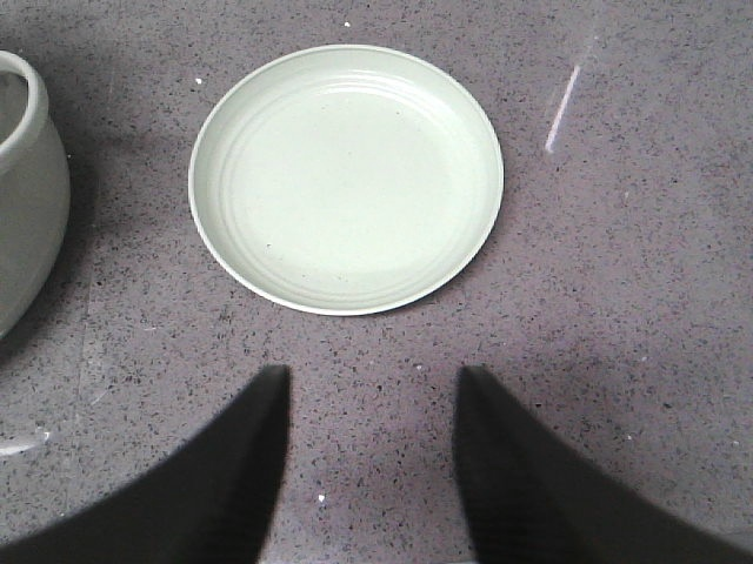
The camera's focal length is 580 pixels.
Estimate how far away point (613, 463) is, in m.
0.326
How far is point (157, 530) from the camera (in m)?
0.063
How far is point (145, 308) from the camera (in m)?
0.360
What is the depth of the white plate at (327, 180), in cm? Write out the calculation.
Real size: about 19.4 cm
Endpoints: (190, 180), (501, 180)
Apparent size = 501 - 190 = 311 px
Distance = focal length * real size / apparent size = 580 * 19.4 / 311 = 36.2 cm
